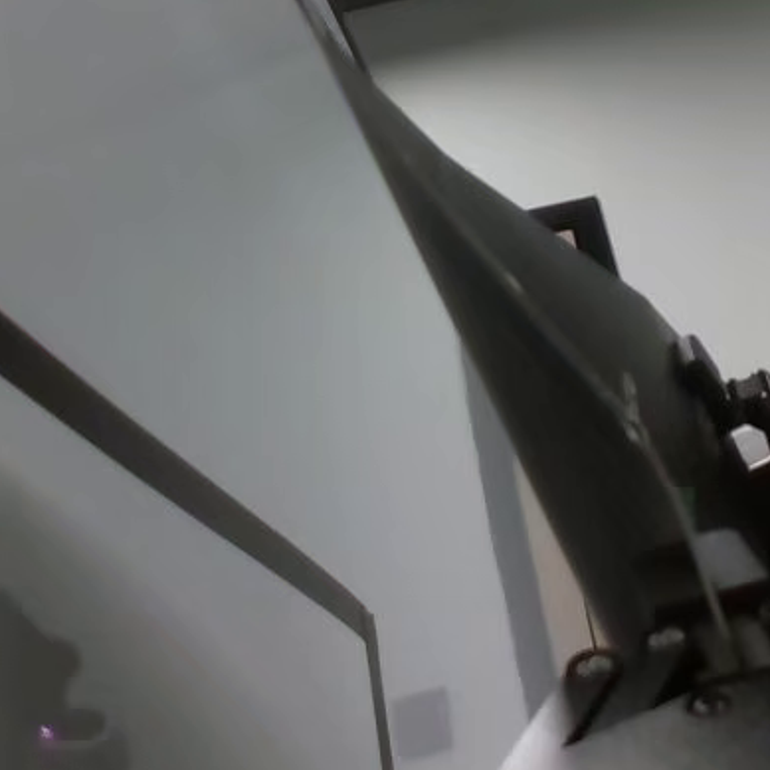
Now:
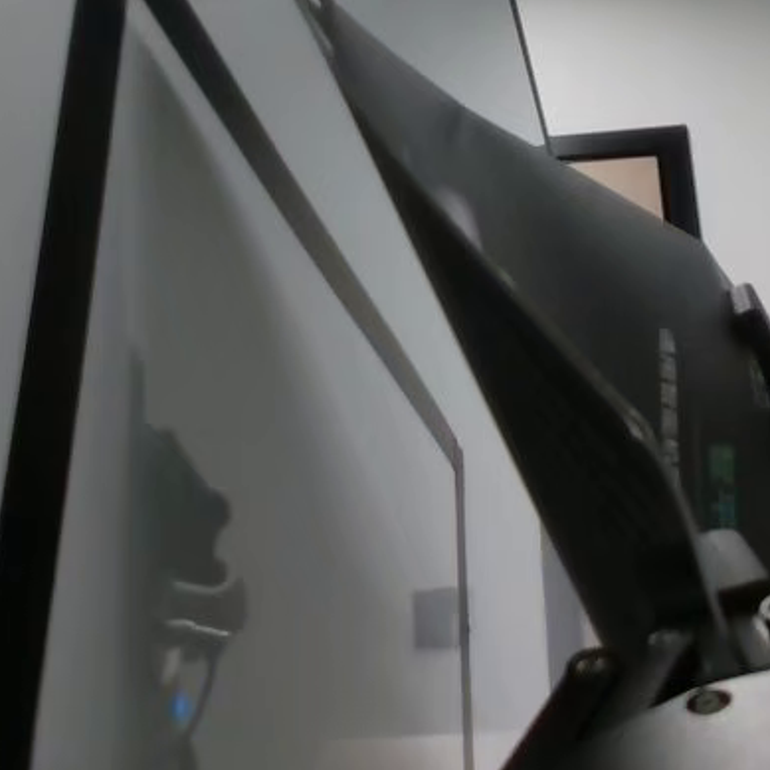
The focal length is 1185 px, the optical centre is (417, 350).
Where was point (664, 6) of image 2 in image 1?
[557, 85]
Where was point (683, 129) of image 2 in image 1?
[594, 200]
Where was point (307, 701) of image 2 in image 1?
out of view
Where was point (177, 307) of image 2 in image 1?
out of view
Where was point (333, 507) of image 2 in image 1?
[203, 746]
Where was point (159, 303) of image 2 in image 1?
out of view
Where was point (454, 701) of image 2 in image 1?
out of view
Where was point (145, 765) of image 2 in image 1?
out of view
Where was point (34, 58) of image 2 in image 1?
out of view
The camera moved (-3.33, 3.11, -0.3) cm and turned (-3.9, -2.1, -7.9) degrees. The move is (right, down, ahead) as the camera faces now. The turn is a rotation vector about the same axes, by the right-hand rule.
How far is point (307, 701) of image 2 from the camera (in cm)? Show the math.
Same point in image 1: out of view, so can't triangulate
Depth ~ 28.5 cm
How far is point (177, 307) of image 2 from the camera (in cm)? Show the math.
Same point in image 1: out of view, so can't triangulate
Depth ~ 23.4 cm
